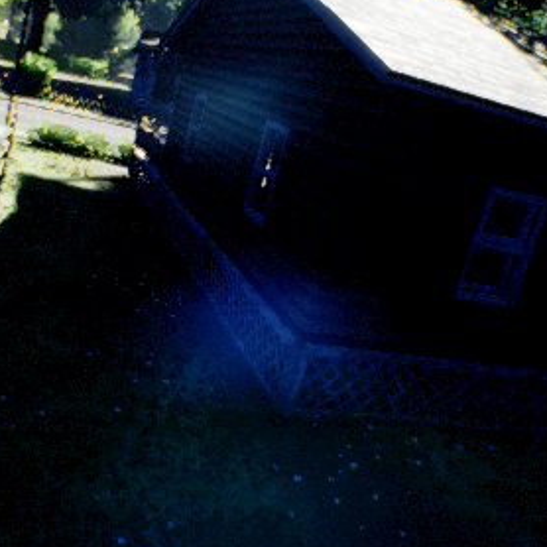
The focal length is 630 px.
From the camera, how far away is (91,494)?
19.8 ft

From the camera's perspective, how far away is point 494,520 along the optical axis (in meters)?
7.63

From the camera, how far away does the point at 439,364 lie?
8939 mm

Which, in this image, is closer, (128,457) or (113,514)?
(113,514)

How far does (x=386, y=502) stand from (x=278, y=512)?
1.40m

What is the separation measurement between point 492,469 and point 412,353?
5.87 feet

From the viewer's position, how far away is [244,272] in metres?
10.2

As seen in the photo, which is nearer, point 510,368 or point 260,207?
point 510,368

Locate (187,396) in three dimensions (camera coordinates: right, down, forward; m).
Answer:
(-1.11, 1.53, 8.28)

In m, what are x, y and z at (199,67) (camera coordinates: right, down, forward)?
(-1.79, -5.01, 14.68)

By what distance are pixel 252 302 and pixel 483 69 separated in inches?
176

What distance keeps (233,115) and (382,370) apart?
573cm

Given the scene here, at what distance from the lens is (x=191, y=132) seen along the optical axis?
14.7m

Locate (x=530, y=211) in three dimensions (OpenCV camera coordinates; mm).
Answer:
(7262, -1865, 18149)

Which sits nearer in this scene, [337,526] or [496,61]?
[337,526]

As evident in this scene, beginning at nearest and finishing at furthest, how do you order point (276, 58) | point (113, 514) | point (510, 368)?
point (113, 514), point (510, 368), point (276, 58)

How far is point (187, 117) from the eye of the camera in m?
15.0

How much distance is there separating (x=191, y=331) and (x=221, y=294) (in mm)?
2214

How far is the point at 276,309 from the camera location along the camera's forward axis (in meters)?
8.88

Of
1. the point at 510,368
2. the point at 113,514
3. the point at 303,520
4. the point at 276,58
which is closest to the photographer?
the point at 113,514

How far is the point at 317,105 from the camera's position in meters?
8.54

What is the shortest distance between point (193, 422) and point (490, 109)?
4.89 metres

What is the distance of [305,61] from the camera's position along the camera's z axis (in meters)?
9.09
